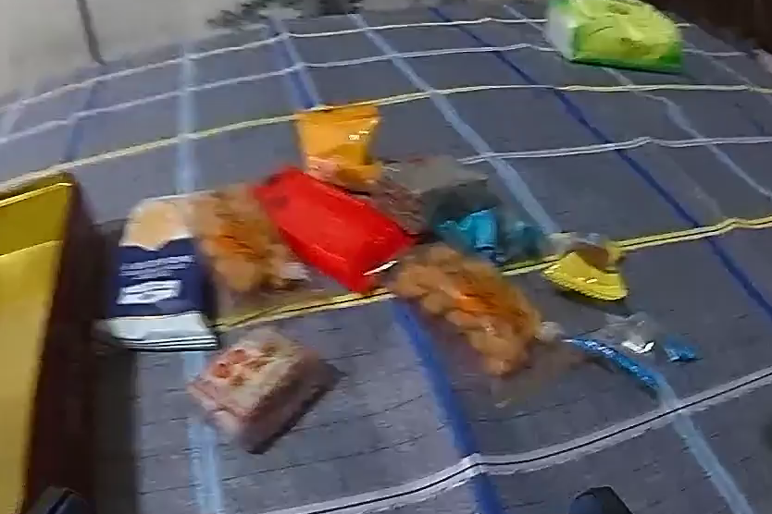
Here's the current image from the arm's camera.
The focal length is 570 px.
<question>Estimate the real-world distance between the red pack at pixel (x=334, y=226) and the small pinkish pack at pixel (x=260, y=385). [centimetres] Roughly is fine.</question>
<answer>Approx. 12 cm</answer>
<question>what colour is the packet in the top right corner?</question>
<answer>bright green</answer>
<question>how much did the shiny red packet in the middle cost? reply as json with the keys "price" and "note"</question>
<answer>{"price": null, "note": "can't tell the price from the photo"}</answer>
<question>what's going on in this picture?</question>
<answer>a bunch of packets and bags, some of which look like snacks, are scattered over a grey cloth with blue, white and yellow stripes, with part of a yellow container at the left edge.</answer>
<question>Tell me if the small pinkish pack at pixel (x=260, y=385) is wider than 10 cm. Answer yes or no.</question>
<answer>No</answer>
